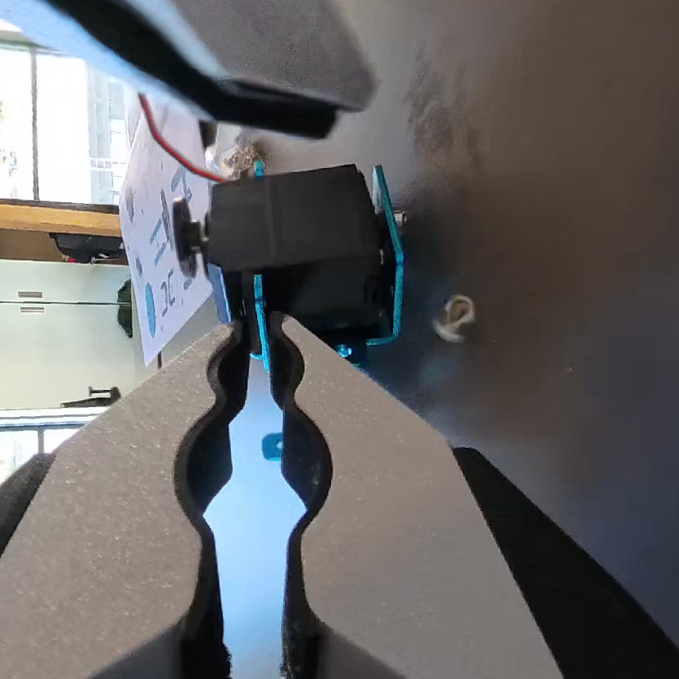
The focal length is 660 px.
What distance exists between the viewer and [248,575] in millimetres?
307

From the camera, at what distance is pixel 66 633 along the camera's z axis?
0.065 metres

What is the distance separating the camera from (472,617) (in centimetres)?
7.2

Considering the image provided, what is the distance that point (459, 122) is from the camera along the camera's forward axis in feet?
0.523

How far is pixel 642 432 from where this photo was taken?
0.369ft

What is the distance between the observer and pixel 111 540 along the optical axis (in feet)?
0.252

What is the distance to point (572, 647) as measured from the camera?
0.228 ft

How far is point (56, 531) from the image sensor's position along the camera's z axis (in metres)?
0.077
